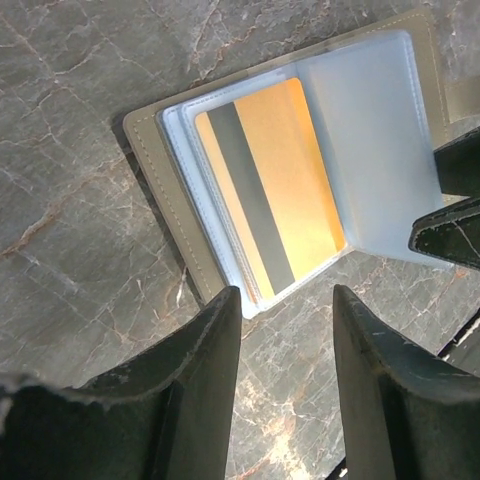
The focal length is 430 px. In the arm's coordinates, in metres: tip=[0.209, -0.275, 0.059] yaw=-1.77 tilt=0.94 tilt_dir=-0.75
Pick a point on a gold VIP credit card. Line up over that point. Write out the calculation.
Gold VIP credit card: at (256, 130)
Spot straight below the gripper: (228, 275)
Gap right in the picture ≈ 0.011 m
Gap up in the picture ≈ 0.059 m
Picture right, in the arm's axes = (cos(yaw), sin(yaw)) = (cos(-1.77), sin(-1.77)) = (-0.198, -0.980)
Picture up, in the arm's axes = (-sin(yaw), cos(yaw)) = (0.980, -0.198)
Move = gap right × picture right + gap up × picture up = 0.011 × (-0.198, -0.980) + 0.059 × (0.980, -0.198) = (0.056, -0.022) m
New position = tip + move = (0.209, -0.275) + (0.056, -0.022) = (0.265, -0.297) m
Distance to move = √(0.056² + (-0.022)²) = 0.060 m
Lined up before moving (within 0.02 m)? 0.060 ≥ 0.02, so no
